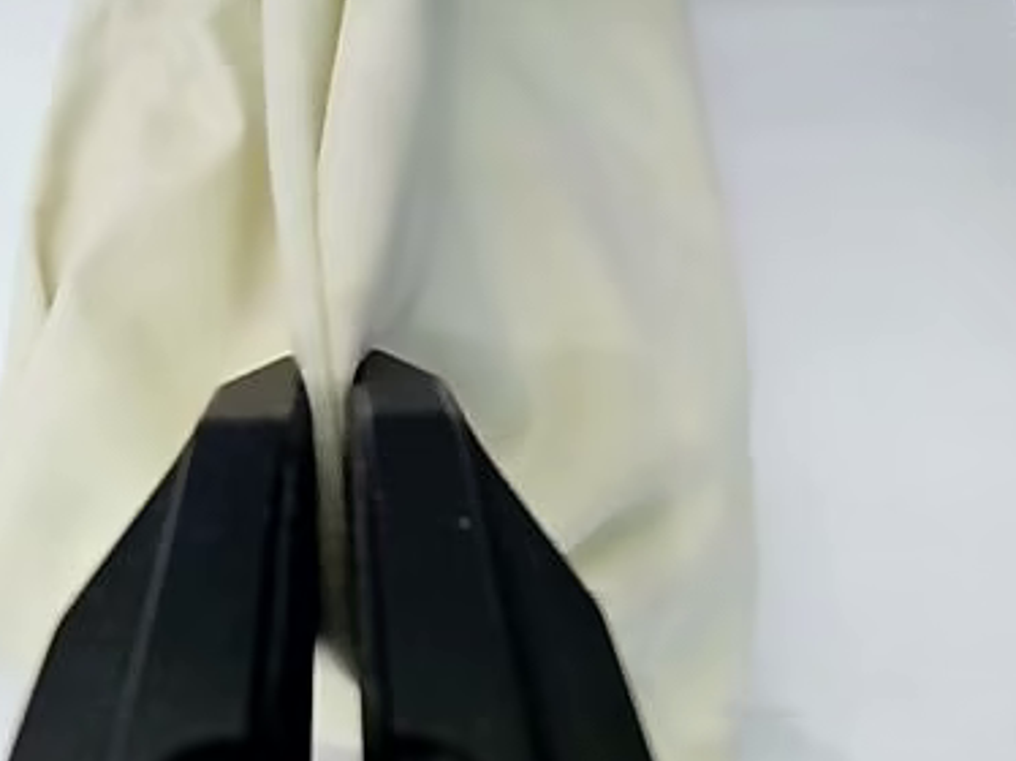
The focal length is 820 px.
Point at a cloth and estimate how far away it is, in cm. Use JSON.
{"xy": [335, 202], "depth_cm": 9.4}
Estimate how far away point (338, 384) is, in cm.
8.4
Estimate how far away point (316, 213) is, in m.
0.095
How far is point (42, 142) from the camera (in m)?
0.231
